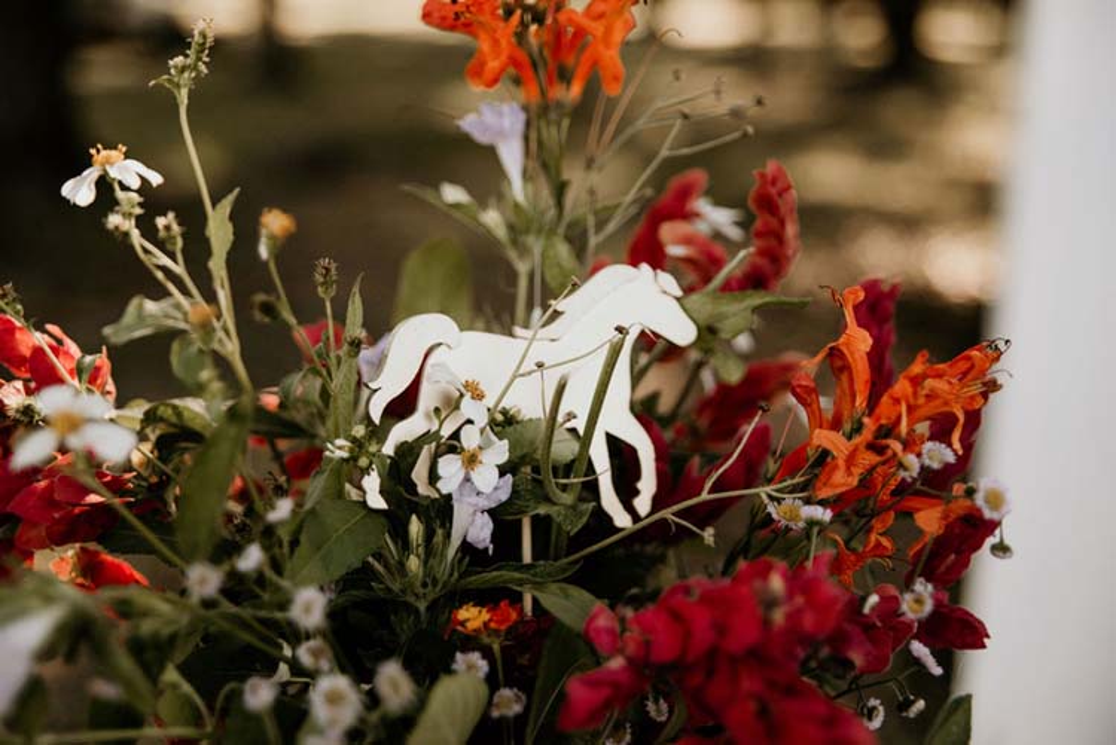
Input: Which one's further back, the small white wildflower located at 73,429 or the white wooden horse cutout?
Output: the white wooden horse cutout
Input: Give me the direct distance from the green leaf located at 347,369 to the small white wildflower located at 73,429.
Output: 10.1cm
Input: Let me know the depth of the green leaf located at 347,369.
Output: 58.3cm
Input: please estimate depth for the point at 125,197
Output: 59.9cm
